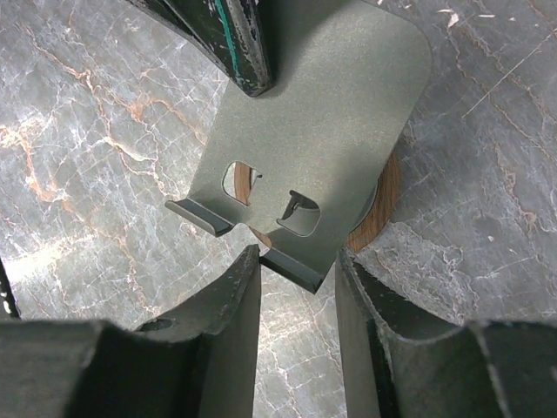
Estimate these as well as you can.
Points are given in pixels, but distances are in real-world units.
Based on this photo, what's the distance between pixel 14,37 and pixel 117,291?
Answer:
193 mm
Based on this photo, what's the distance between pixel 65,26 and pixel 124,124?
Answer:
83 mm
Based on this photo, what's the distance between pixel 66,27 and pixel 458,173?
Answer:
271 mm
